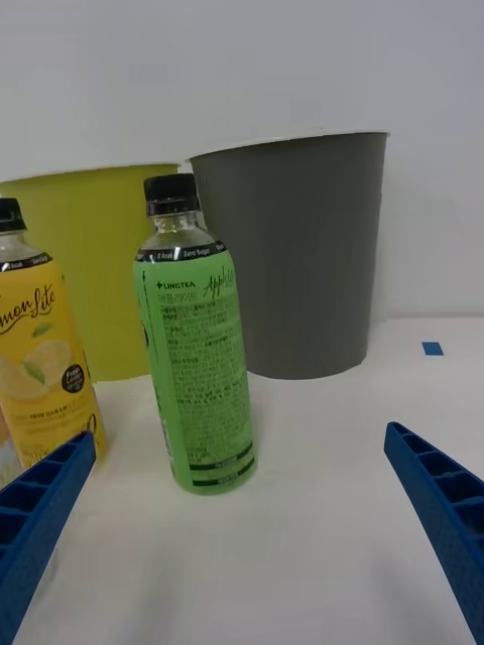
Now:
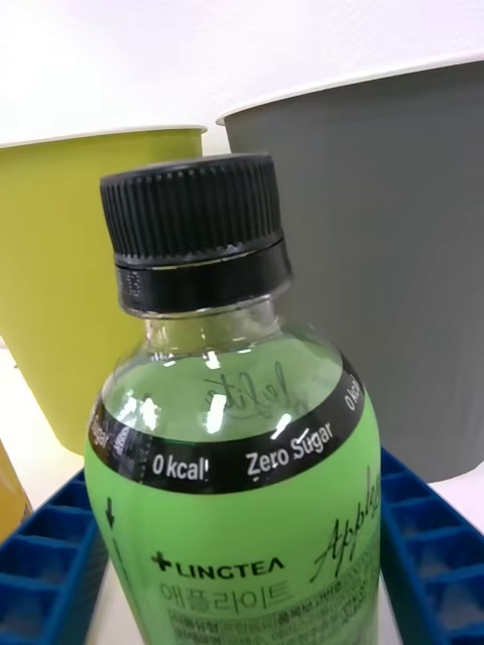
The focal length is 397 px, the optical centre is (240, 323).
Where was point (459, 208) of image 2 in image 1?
[307, 206]
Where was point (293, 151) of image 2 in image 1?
[224, 177]
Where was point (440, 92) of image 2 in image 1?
[287, 150]
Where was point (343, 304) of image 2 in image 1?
[255, 261]
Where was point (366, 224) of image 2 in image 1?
[262, 214]
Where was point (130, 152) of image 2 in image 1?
[134, 177]
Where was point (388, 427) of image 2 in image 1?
[287, 339]
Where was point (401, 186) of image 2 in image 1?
[276, 194]
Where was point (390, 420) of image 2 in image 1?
[288, 334]
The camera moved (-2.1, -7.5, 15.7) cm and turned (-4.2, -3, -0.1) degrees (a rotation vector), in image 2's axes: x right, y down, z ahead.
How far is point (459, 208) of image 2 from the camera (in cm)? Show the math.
In image 1: (307, 206)
Lens distortion: small
With the camera's turn undone = (307, 206) rotated by (4.2, 3, 0.1) degrees = (331, 172)
Parallax in x = 331 - 459 = -128 px
Pixels from centre = 331 - 240 = 91 px
Depth = (focal length * move right - pixels from centre * move ahead) / parallax = (397 * (-2.1) - 91 * 15.7) / (-128) = (-833.7 - 1428.7) / (-128) = -2262.4 / (-128) = 17.7 cm
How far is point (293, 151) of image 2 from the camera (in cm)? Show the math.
In image 1: (224, 177)
Lens distortion: small
With the camera's turn undone = (224, 177) rotated by (4.2, 3, 0.1) degrees = (245, 143)
Parallax in x = 245 - 293 = -48 px
Pixels from centre = 245 - 240 = 5 px
Depth = (focal length * move right - pixels from centre * move ahead) / parallax = (397 * (-2.1) - 5 * 15.7) / (-48) = (-833.7 - 78.5) / (-48) = -912.2 / (-48) = 19.0 cm
